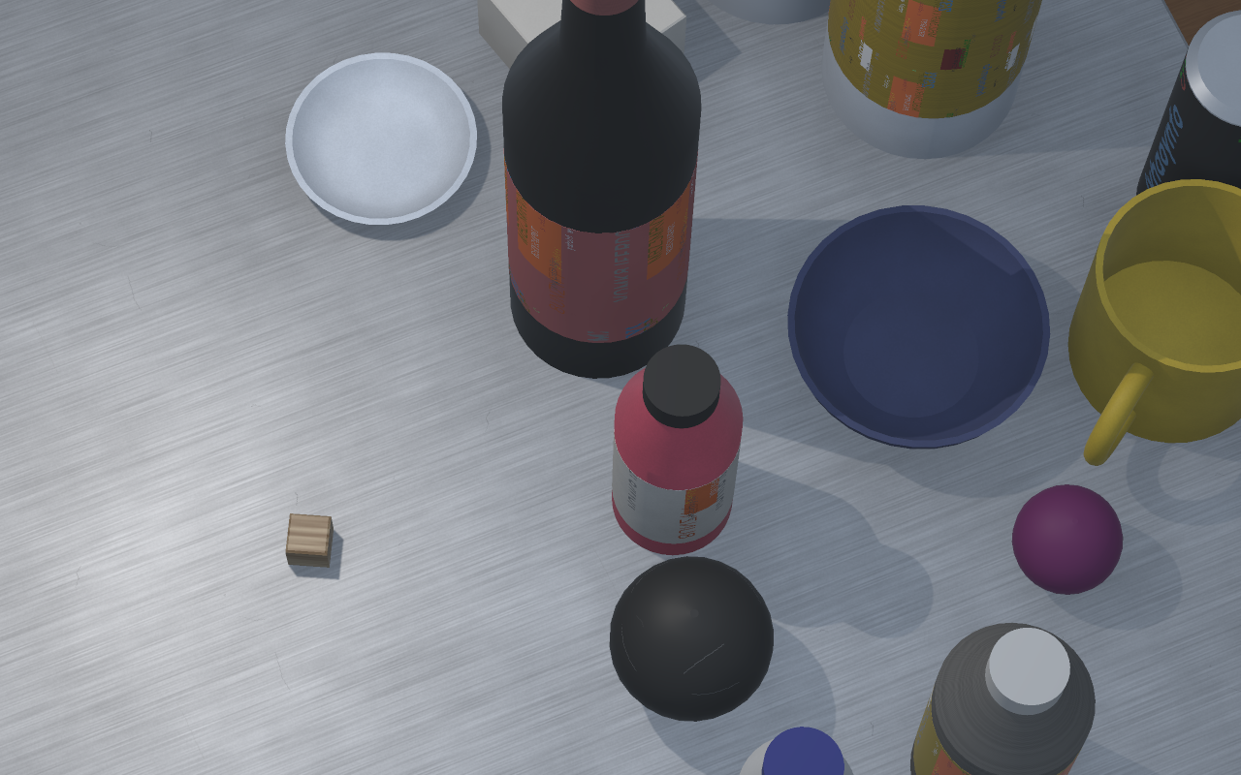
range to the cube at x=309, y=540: 1.4 meters
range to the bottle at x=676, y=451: 1.3 meters
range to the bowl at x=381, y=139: 1.5 meters
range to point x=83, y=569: 1.4 meters
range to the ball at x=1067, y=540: 1.3 meters
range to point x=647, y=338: 1.4 meters
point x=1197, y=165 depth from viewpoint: 1.4 meters
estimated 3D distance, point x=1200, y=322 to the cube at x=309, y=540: 0.4 meters
